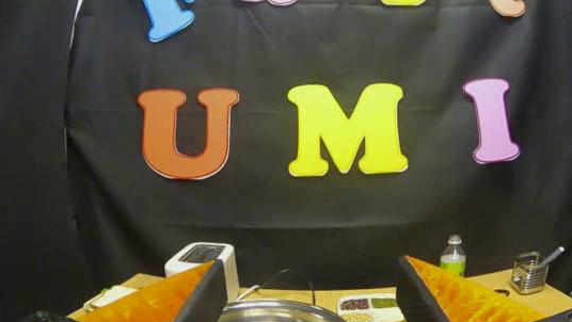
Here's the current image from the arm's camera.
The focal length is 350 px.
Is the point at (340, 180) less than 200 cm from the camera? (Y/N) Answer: Y
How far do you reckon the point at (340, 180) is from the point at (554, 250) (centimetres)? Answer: 74.0 cm
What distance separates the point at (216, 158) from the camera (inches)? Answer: 37.5 in
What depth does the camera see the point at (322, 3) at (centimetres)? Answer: 93.0 cm
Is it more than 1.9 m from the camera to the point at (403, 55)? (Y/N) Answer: N
